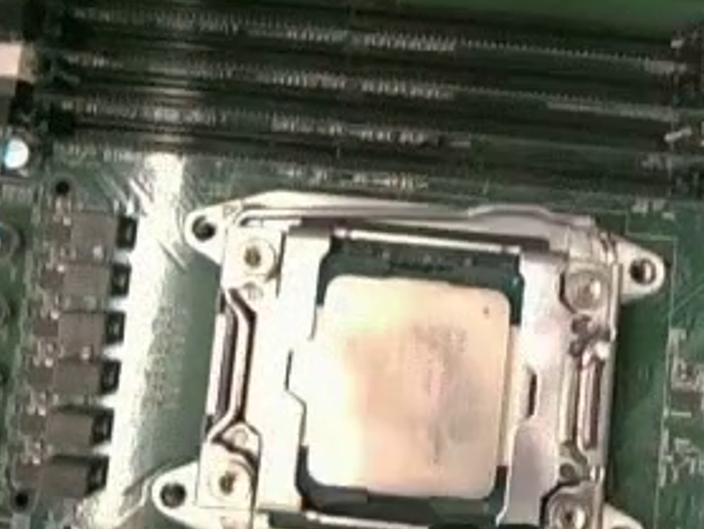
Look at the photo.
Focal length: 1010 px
Q1. Please compute the straight-line distance between the surface at column 381, row 272 and the surface at column 495, row 454.
A1. 44 mm

Q2. Find the distance between the surface at column 679, row 208 and the camera.
A2. 212 mm

Q3. Tell me the distance between the camera and the surface at column 429, row 150.
A3. 214 mm

Q4. how far between the surface at column 429, row 150 and the surface at column 469, row 201
A4. 14 mm

Q5. From where this photo was taken, how far away is the surface at column 593, row 499?
A5. 206 mm

